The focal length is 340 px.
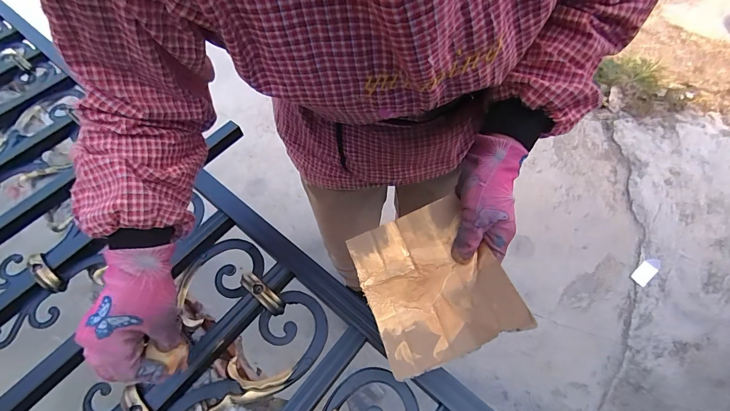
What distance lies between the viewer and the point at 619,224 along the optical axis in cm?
120.4

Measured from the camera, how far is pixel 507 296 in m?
0.324

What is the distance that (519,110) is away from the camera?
34.0 centimetres

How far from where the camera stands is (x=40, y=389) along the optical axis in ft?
1.352

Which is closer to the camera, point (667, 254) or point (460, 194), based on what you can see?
point (460, 194)

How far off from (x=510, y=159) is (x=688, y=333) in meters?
1.125

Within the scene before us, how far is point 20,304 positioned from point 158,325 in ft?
1.007

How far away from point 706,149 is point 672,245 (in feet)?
1.595

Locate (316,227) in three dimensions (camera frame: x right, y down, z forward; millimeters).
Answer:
(-186, 84, 1306)

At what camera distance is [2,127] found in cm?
65.6

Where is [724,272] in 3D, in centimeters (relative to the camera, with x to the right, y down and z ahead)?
(113.0, 20.9, 108.0)

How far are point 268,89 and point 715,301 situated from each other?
142.5 cm

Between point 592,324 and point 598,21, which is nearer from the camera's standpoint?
point 598,21

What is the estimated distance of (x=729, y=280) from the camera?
1062 mm

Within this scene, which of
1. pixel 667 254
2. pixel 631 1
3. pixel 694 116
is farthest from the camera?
pixel 694 116

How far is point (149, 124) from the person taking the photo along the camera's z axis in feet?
1.103

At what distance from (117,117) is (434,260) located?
341mm

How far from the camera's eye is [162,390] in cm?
40.9

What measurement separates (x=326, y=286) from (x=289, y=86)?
266 millimetres

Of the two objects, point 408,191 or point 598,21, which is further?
point 408,191

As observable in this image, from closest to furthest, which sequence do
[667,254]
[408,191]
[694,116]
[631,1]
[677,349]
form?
[631,1]
[408,191]
[677,349]
[667,254]
[694,116]

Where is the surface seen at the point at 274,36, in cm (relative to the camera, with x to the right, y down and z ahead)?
(-6.7, -12.5, 25.3)

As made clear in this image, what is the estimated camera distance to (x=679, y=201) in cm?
119.4
